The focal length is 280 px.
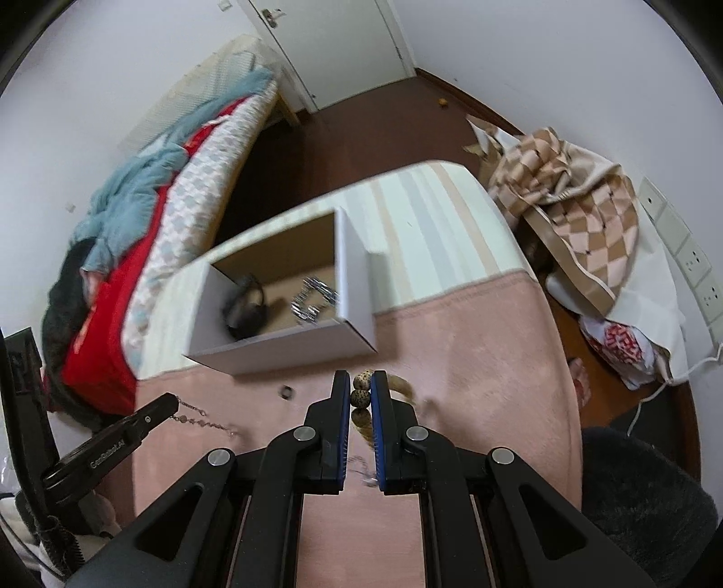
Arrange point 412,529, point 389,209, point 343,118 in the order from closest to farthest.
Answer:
point 412,529 → point 389,209 → point 343,118

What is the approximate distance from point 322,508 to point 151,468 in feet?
0.98

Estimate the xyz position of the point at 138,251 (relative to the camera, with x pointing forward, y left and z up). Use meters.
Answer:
(0.530, 0.558, 0.141)

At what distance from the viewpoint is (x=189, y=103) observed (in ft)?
4.65

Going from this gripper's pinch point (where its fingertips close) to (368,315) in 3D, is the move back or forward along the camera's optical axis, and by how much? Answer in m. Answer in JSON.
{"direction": "forward", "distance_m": 0.118}

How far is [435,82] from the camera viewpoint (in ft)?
4.67

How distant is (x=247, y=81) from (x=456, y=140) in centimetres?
133.3

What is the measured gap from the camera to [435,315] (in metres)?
0.24

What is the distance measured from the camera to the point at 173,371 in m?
0.34

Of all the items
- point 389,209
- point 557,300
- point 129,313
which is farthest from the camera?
point 557,300

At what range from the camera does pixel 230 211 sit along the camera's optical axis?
1480mm

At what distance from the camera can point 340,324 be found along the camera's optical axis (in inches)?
7.60

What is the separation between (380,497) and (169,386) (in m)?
0.34

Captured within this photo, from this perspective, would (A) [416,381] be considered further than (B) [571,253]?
No

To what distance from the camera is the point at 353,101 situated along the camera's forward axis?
1.73 m

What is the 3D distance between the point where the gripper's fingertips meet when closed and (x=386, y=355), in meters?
0.11

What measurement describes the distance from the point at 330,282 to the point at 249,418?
171 millimetres

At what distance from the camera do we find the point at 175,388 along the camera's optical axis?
1.066 ft

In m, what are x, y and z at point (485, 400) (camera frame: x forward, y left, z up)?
(0.192, -0.097, -0.072)

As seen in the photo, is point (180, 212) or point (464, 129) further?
point (464, 129)

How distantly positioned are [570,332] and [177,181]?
1.23m

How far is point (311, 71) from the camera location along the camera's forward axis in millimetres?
1550

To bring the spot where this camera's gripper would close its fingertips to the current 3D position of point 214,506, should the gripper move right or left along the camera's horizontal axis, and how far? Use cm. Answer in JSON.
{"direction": "left", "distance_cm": 3.3}

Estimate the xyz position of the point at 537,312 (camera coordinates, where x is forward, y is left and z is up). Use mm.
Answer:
(207, -153, -4)

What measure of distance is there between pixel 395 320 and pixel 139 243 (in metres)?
0.71

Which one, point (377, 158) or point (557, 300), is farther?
point (377, 158)

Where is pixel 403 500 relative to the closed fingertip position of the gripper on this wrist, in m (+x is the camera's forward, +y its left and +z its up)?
(0.047, -0.033, -0.113)
